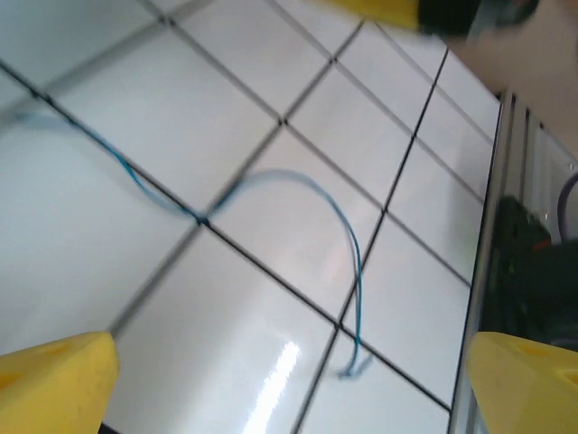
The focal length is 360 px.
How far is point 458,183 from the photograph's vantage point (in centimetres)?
33.5

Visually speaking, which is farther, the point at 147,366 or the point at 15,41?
the point at 15,41

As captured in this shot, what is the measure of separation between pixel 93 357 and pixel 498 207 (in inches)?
14.71

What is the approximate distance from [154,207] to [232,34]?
0.494 ft

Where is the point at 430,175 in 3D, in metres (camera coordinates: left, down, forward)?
(-0.127, -0.038, 0.316)

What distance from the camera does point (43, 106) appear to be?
174 millimetres

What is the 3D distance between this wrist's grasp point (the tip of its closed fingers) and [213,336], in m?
0.09

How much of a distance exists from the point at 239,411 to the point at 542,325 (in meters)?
0.25

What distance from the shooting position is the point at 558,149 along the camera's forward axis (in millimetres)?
491

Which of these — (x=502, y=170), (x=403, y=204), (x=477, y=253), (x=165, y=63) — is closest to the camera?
(x=165, y=63)

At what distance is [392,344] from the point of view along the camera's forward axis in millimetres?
227

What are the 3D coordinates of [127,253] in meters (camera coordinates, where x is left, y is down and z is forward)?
(0.076, 0.016, 0.169)

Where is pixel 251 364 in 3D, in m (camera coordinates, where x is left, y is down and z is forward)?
(0.018, 0.073, 0.178)

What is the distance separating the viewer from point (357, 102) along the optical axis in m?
0.30

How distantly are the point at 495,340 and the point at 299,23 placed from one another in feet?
0.97

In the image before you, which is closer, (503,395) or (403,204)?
(503,395)

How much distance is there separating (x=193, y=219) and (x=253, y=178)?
0.05 m

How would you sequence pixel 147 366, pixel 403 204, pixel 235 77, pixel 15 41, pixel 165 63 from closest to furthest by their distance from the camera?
pixel 147 366, pixel 15 41, pixel 165 63, pixel 235 77, pixel 403 204

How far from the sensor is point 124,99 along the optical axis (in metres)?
0.20

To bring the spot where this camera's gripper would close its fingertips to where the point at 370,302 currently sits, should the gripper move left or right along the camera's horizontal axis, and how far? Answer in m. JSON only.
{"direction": "right", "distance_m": 0.052}

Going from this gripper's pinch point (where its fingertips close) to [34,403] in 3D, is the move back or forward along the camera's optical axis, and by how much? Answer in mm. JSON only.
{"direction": "back", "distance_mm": 27}

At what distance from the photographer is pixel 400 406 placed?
8.35 inches

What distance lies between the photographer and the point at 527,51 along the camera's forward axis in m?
0.45

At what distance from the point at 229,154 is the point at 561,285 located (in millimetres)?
257

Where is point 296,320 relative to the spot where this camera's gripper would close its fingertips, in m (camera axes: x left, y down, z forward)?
(-0.004, 0.022, 0.106)

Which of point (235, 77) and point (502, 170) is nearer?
point (235, 77)

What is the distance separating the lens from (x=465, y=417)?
233 mm
